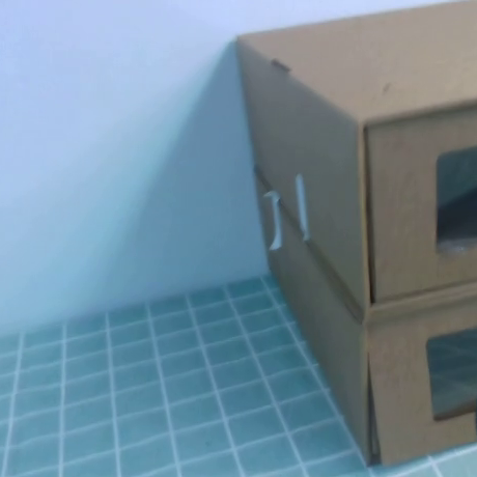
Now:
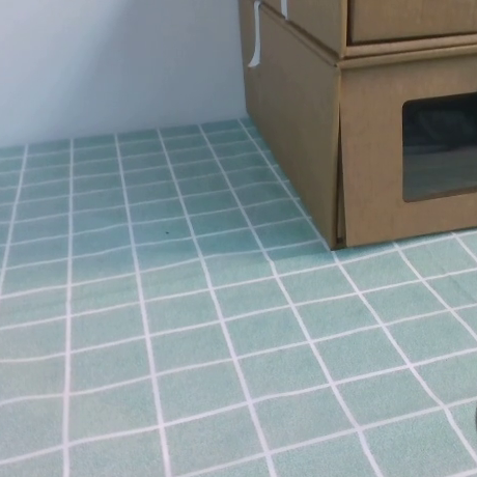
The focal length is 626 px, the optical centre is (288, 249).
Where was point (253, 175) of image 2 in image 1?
[283, 357]
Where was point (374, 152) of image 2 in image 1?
[403, 383]
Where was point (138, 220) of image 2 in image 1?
[179, 426]
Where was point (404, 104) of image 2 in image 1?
[428, 340]
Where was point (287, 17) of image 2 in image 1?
[308, 237]
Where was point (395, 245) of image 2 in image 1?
[429, 458]
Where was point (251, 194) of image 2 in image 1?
[283, 385]
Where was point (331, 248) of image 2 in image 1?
[367, 463]
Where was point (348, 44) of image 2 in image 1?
[372, 303]
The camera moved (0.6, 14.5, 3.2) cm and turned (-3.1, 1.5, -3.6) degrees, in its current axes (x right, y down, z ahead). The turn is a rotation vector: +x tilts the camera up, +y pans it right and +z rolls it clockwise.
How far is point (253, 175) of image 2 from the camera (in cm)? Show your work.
In image 1: (283, 357)
Lens distortion: small
With the camera's turn undone = (283, 357) rotated by (3.1, -1.5, 3.6) degrees = (261, 321)
Shift in y = 321 - 175 = 146 px
Pixels from centre = 321 - 249 = 72 px
Depth = (focal length * move down - pixels from centre * move ahead) / shift = (626 * 14.5 - 72 * 3.2) / 146 = (9077 - 230.4) / 146 = 8846.6 / 146 = 60.6 cm
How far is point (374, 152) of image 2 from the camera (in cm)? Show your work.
In image 1: (403, 383)
Lens distortion: small
With the camera's turn undone = (403, 383) rotated by (3.1, -1.5, 3.6) degrees = (378, 354)
Shift in y = 354 - 152 = 202 px
Pixels from centre = 354 - 249 = 105 px
Depth = (focal length * move down - pixels from centre * move ahead) / shift = (626 * 14.5 - 105 * 3.2) / 202 = (9077 - 336) / 202 = 8741 / 202 = 43.3 cm
